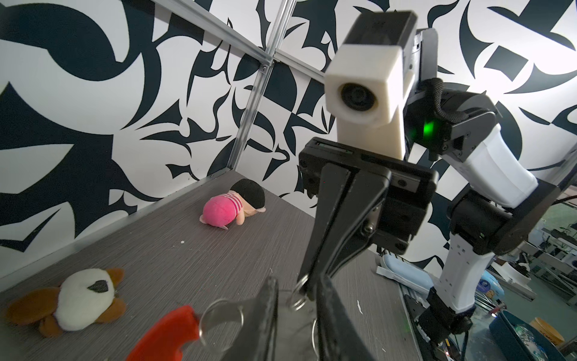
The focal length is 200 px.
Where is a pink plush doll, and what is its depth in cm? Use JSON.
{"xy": [239, 203], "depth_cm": 55.1}
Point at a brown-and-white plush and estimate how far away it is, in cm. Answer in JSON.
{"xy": [67, 307], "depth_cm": 26.0}
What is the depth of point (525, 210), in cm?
31.3
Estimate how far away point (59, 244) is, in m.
0.35
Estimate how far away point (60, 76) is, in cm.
26.3
